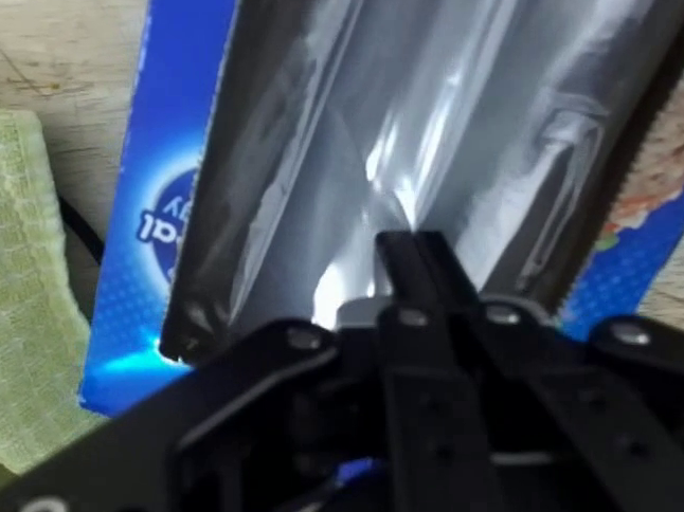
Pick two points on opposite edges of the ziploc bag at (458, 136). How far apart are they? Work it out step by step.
Actual size: about 8.7 cm
Edge pixels: (222, 77), (623, 177)
Size in the image = sqrt((623 - 222)^2 + (177 - 77)^2) = 413 px
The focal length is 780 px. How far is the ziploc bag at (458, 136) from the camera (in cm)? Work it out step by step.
Distance from the camera = focal length * actual size / size in the image = 780 * 8.7 / 413 = 16.4 cm
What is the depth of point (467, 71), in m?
0.160
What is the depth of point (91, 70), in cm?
25.4
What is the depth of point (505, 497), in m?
0.088
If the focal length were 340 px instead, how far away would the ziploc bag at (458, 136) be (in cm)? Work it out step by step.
Distance from the camera = focal length * actual size / size in the image = 340 * 8.7 / 413 = 7.2 cm
